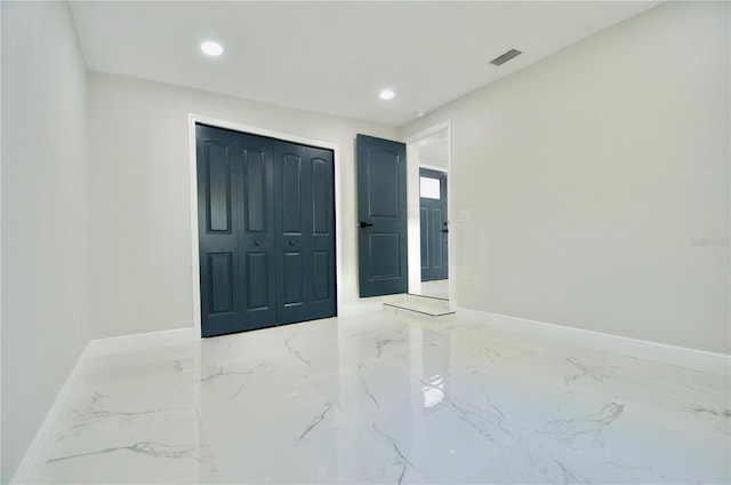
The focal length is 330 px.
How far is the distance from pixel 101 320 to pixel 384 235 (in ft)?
9.87

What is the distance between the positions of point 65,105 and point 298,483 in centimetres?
251

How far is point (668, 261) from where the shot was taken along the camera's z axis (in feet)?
7.31

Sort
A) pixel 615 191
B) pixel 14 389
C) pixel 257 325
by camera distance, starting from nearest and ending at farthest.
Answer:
1. pixel 14 389
2. pixel 615 191
3. pixel 257 325

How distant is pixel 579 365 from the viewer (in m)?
2.26

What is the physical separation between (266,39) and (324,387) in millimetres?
2509

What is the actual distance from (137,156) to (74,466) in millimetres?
2499

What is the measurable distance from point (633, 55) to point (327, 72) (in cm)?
237

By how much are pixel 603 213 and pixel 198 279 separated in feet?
11.6

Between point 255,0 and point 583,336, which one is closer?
point 255,0

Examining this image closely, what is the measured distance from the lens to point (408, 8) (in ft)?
7.25

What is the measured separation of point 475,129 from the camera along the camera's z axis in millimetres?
3514

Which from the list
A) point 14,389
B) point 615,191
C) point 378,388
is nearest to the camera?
point 14,389

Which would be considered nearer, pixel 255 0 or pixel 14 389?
pixel 14 389

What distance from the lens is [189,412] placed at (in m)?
1.72

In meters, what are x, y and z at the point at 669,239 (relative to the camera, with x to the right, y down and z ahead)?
(2.04, -0.02, 2.22)

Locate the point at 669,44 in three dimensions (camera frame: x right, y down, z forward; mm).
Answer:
(2039, -1328, 2217)

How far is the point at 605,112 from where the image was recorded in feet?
8.25

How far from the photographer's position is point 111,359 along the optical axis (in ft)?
8.66

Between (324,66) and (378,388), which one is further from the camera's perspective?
(324,66)

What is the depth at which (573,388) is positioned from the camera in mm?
1916

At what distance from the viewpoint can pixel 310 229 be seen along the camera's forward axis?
3.87 m

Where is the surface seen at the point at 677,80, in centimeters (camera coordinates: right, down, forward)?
(206, -107, 219)
